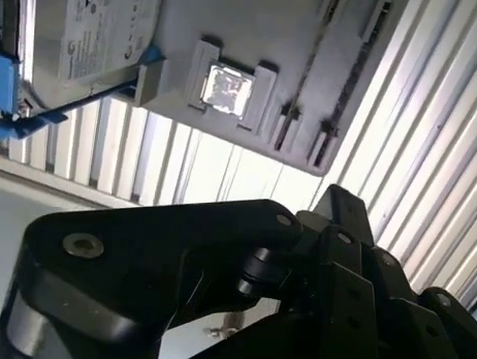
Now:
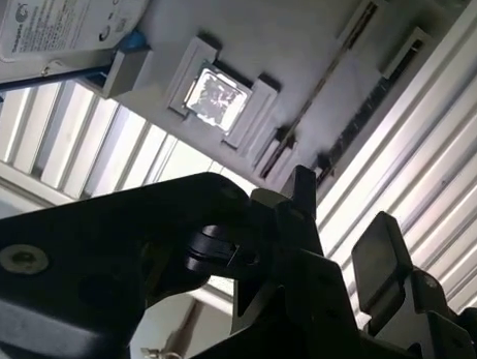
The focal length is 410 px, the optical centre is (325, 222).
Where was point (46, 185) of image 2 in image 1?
[102, 192]
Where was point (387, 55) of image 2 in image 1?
[364, 21]
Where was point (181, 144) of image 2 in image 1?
[204, 135]
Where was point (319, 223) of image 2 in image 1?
[335, 183]
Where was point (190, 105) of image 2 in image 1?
[206, 99]
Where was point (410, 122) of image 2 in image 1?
[397, 76]
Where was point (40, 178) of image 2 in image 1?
[97, 187]
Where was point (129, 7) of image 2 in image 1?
[143, 27]
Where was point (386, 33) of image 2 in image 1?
[360, 2]
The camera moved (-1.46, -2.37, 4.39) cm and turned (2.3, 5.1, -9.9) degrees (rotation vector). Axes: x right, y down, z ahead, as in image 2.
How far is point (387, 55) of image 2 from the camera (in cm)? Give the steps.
Same point in image 1: (364, 21)
Lens distortion: small
With the camera's turn undone = (364, 21) rotated by (-2.3, -5.1, 9.9) degrees = (359, 49)
Parallax in x = 359 - 387 = -28 px
Pixels from centre = 359 - 325 = 34 px
Depth = (focal length * move right - pixels from centre * move ahead) / parallax = (410 * (-1.46) - 34 * 4.39) / (-28) = (-598.6 - 149.26) / (-28) = -747.86 / (-28) = 26.7 cm
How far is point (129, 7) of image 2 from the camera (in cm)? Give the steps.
Same point in image 1: (143, 27)
Lens distortion: small
With the camera's turn undone = (143, 27) rotated by (-2.3, -5.1, 9.9) degrees = (138, 7)
Parallax in x = 138 - 129 = 9 px, too small to triangulate
Depth by eye ≈ 23.9 cm
